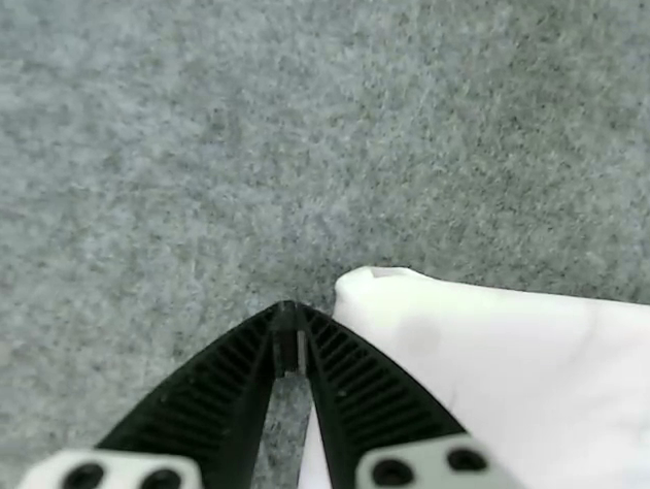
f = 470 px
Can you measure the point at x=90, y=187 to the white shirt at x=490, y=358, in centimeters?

Close to 11.6 centimeters.

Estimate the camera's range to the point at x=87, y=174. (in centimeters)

It's about 11.9 centimeters away.

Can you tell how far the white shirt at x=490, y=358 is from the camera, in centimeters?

I'd say 13.0 centimeters.

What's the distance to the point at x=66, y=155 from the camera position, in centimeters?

Estimated at 11.8 centimeters.

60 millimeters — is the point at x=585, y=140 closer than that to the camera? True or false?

false

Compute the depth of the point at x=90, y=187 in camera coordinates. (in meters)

It's 0.119 meters away.

